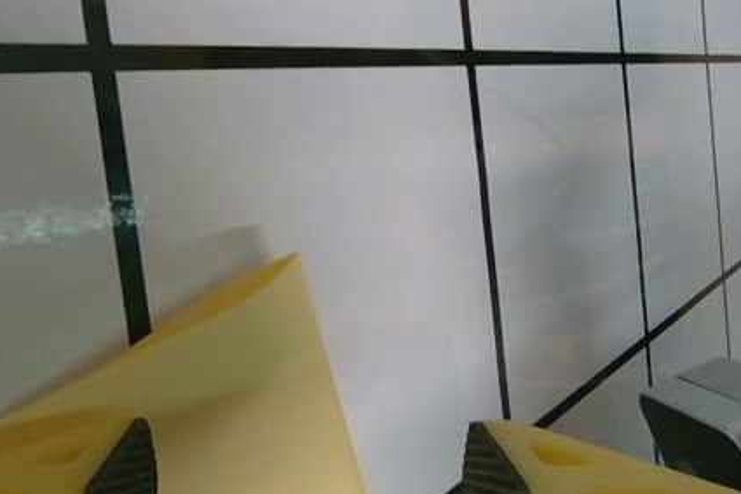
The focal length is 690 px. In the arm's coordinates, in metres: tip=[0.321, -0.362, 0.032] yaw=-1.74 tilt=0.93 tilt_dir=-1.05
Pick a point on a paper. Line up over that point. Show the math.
Paper: at (241, 407)
Spot straight below the gripper: (208, 423)
Gap right in the picture ≈ 0.007 m
Gap up in the picture ≈ 0.001 m
Picture right, in the arm's axes = (cos(yaw), sin(yaw)) = (cos(-1.74), sin(-1.74)) = (-0.168, -0.986)
Picture up, in the arm's axes = (-sin(yaw), cos(yaw)) = (0.986, -0.168)
Move = gap right * picture right + gap up * picture up = 0.007 * (-0.168, -0.986) + 0.001 * (0.986, -0.168) = (0.000, -0.007) m
New position = tip + move = (0.321, -0.362) + (0.000, -0.007) = (0.321, -0.369) m
Distance to move = sqrt(0.000^2 + (-0.007)^2) = 0.007 m
Lined up already (within 0.02 m)? 0.007 < 0.02, so yes
